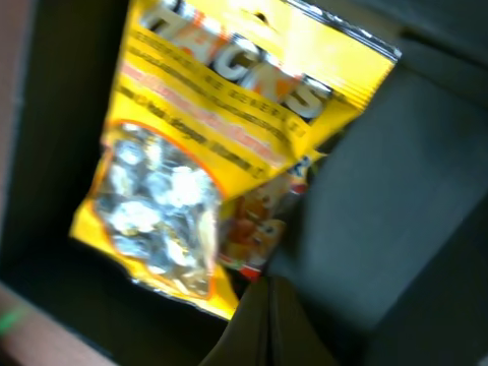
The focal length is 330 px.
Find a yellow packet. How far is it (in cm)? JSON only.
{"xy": [250, 75], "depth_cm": 13.3}
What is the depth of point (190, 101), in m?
0.134
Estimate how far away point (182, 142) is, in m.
0.136
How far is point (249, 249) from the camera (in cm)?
18.9
